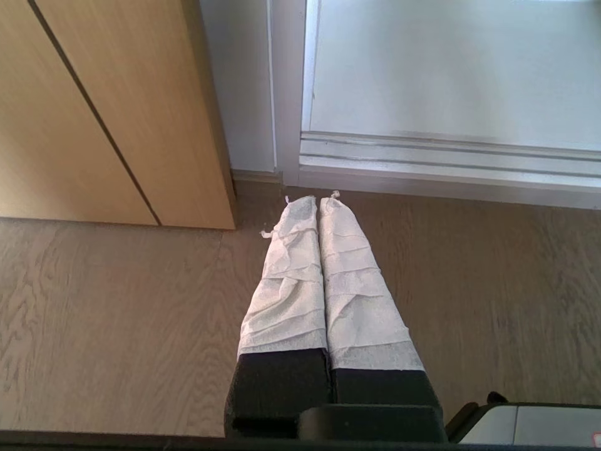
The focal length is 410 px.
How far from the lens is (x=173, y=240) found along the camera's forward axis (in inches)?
32.91

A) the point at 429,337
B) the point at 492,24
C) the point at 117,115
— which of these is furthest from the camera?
the point at 492,24

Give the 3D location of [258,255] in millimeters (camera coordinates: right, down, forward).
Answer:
(-86, 62, 825)

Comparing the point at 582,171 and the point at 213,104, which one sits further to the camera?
the point at 582,171

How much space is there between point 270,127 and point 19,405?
25.85 inches

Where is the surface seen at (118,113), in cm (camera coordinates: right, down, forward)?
(-24.5, -15.1, 53.4)

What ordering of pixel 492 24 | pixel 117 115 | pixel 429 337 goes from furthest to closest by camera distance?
1. pixel 492 24
2. pixel 429 337
3. pixel 117 115

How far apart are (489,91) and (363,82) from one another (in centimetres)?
28.8

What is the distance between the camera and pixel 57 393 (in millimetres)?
681

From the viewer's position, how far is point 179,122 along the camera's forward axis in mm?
549

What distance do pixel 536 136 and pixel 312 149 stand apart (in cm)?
48.2

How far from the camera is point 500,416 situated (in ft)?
1.51

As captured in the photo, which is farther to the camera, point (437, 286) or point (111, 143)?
point (437, 286)

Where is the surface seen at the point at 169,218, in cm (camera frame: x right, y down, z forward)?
(-26.3, -1.4, 79.9)

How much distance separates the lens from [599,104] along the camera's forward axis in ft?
3.11

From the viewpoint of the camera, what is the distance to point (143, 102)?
516 mm

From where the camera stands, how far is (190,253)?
32.49 inches

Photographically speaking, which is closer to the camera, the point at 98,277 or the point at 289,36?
the point at 289,36

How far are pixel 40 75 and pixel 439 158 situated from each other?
0.72 m

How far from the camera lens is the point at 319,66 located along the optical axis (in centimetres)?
99.1

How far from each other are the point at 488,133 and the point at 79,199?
2.788ft

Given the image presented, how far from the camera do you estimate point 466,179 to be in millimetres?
856

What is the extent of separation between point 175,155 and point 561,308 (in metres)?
0.76
